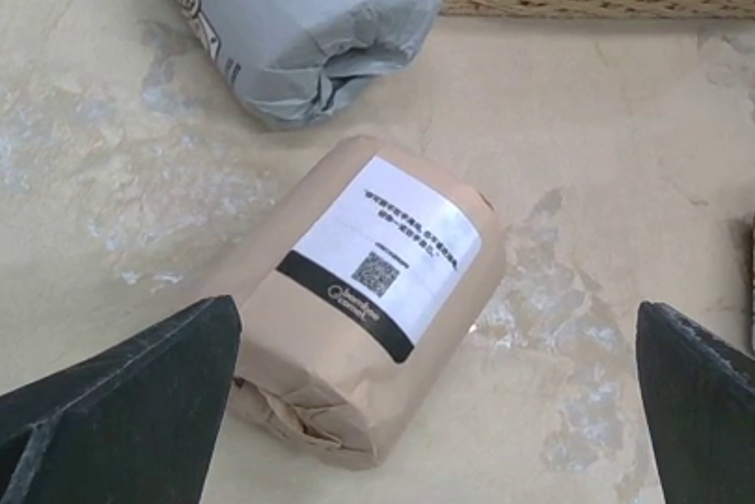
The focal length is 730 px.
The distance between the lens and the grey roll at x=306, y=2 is 327 millimetres.
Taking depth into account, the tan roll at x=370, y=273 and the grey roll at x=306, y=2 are 131 millimetres apart.
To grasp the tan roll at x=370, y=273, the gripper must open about 94 millimetres.
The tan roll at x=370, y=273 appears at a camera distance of 279 millimetres.
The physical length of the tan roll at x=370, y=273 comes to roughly 131 millimetres.
